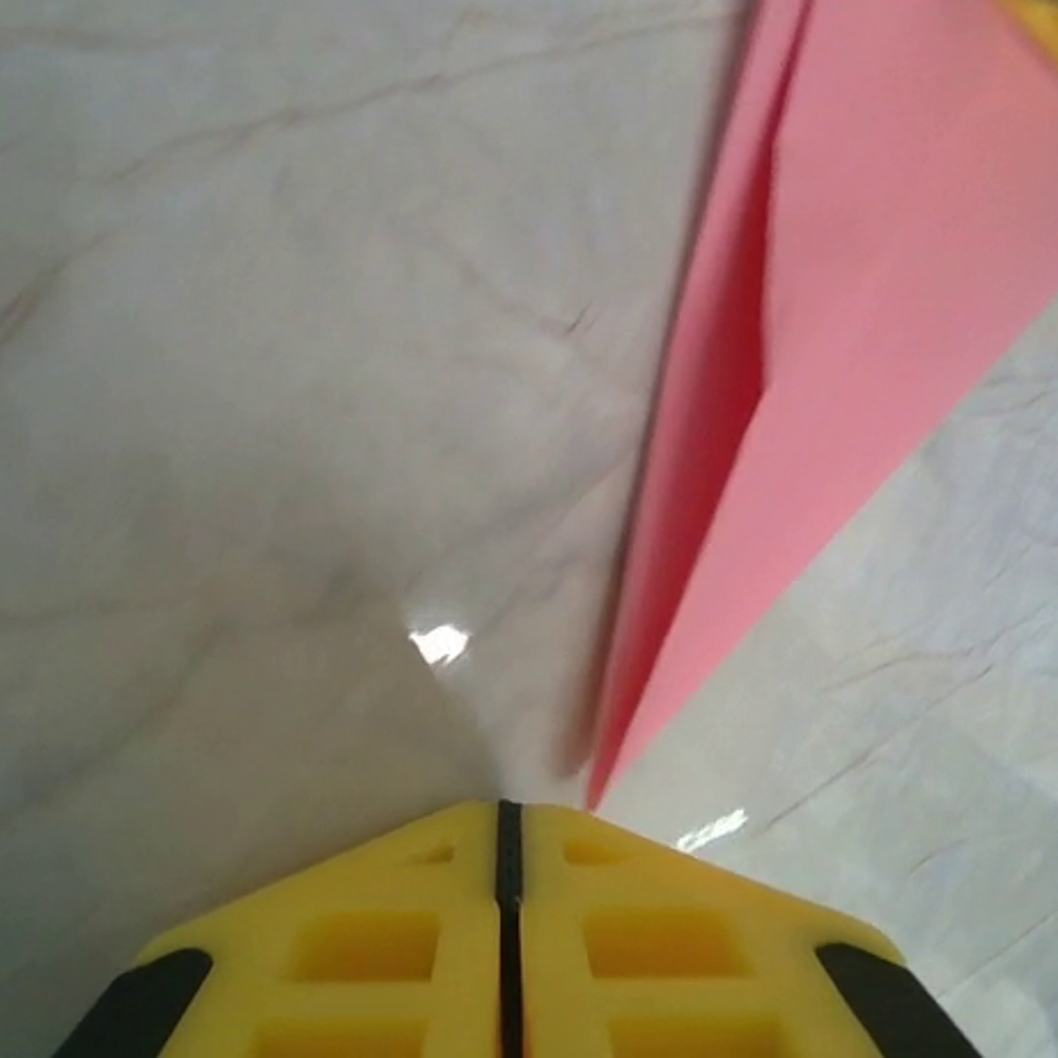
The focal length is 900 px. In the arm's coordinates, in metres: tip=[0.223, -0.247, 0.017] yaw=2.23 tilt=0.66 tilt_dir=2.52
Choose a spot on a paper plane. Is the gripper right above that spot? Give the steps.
Paper plane: pixel (859, 301)
Going straight down, the gripper lands at: (497, 841)
Gap right in the image ≈ 0.051 m
Gap up in the image ≈ 0.053 m
Image right, in the arm's axes = (cos(yaw), sin(yaw)) = (cos(2.23), sin(2.23)) = (-0.612, 0.790)
Image up, in the arm's axes = (-sin(yaw), cos(yaw)) = (-0.790, -0.612)
Move = gap right × image right + gap up × image up = 0.051 × (-0.612, 0.790) + 0.053 × (-0.790, -0.612) = (-0.073, 0.008) m
Target = tip + move = (0.223, -0.247) + (-0.073, 0.008) = (0.150, -0.239) m
Distance to move = √((-0.073)² + 0.008²) = 0.073 m
Lined up (within 0.02 m)? 0.073 ≥ 0.02, so no
